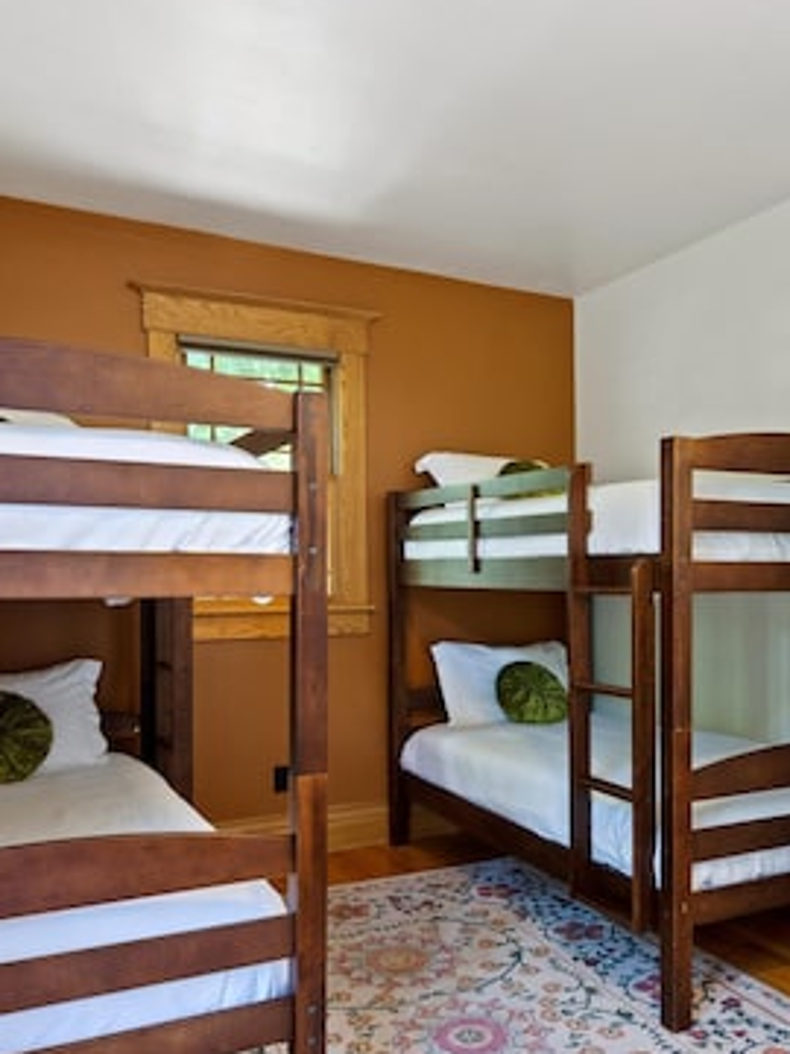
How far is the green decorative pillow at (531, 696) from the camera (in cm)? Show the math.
Edges: (494, 692), (567, 692)
Physical size ~ 30.5 cm
Apparent size = 567 - 494 = 73 px
Focal length ~ 940 px
Depth = focal length * physical size / apparent size = 940 * 30.5 / 73 = 392.7 cm
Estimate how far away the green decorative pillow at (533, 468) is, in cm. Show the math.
Edges: (496, 475), (555, 469)
Physical size ~ 25.0 cm
Apparent size = sqrt((555 - 496)**2 + (475 - 469)**2) = 59 px
Depth = focal length * physical size / apparent size = 940 * 25.0 / 59 = 398.3 cm
